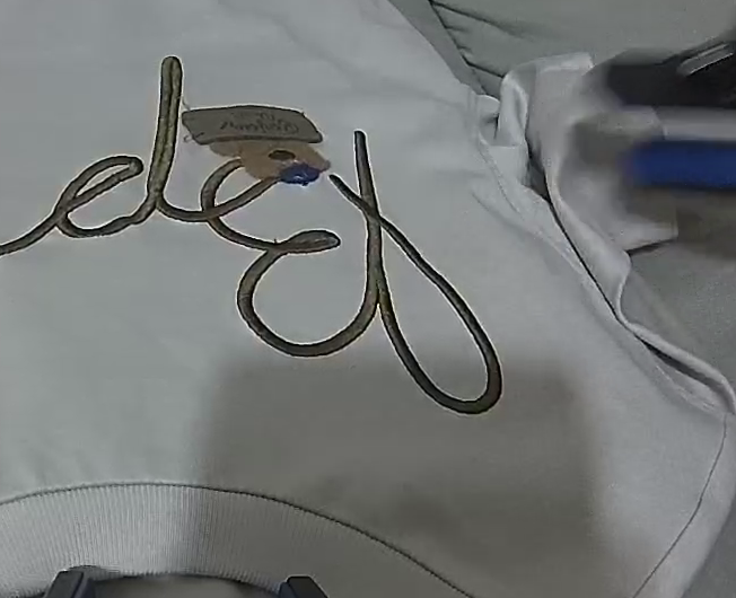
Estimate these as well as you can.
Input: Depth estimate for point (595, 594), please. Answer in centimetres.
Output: 18 cm
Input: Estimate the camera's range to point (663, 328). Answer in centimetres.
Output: 28 cm
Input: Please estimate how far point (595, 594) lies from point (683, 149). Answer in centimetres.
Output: 13 cm
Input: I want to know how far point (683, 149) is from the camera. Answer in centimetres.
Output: 24 cm
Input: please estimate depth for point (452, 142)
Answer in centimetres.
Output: 31 cm
